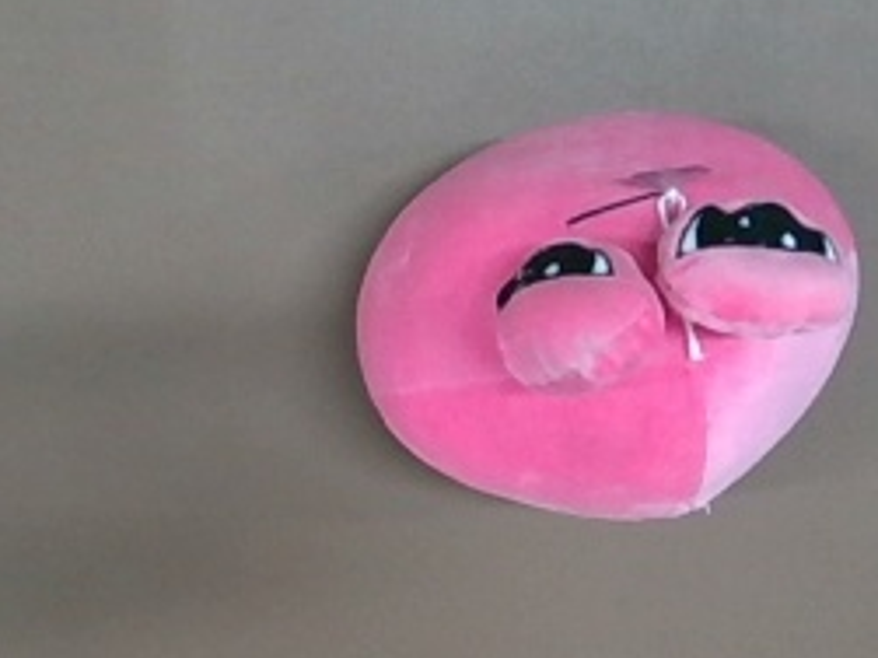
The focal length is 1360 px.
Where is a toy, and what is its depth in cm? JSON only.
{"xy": [606, 309], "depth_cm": 38.6}
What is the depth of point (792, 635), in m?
0.615
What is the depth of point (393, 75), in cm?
55.6
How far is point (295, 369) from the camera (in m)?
0.584
